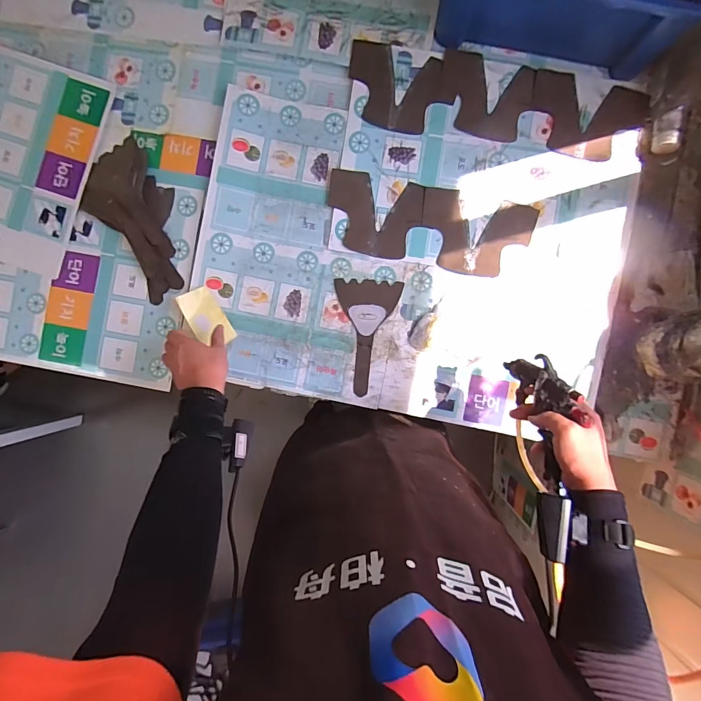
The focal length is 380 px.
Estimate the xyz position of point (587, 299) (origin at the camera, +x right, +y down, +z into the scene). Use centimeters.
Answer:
(42.2, -9.1, 67.8)

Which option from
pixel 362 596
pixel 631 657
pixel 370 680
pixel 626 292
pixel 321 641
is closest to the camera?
pixel 370 680

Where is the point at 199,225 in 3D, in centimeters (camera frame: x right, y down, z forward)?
(-28.0, -23.2, 71.0)

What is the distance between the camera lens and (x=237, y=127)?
705 millimetres

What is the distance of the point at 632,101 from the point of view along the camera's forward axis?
675mm

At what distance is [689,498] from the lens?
63.9 centimetres

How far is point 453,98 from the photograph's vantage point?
69.7 cm

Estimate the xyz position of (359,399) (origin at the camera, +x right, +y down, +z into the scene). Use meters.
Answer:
(0.016, 0.091, 0.703)

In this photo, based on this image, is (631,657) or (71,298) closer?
(631,657)

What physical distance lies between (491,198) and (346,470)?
54.2 centimetres

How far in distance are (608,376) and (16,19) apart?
1.336 m

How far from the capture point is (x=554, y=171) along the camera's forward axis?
2.243 ft

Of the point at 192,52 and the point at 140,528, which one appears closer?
the point at 140,528

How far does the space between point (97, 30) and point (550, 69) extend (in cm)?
86.9

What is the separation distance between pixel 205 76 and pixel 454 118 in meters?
0.480

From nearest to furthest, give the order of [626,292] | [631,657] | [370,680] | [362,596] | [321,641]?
1. [370,680]
2. [321,641]
3. [362,596]
4. [631,657]
5. [626,292]

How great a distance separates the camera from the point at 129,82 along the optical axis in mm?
739

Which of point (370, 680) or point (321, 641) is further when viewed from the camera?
point (321, 641)

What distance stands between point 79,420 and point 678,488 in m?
1.796

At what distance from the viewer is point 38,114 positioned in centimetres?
73.8

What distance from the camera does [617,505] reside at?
0.420m

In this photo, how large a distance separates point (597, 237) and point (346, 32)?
0.594 m

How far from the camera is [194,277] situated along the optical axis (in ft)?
2.320
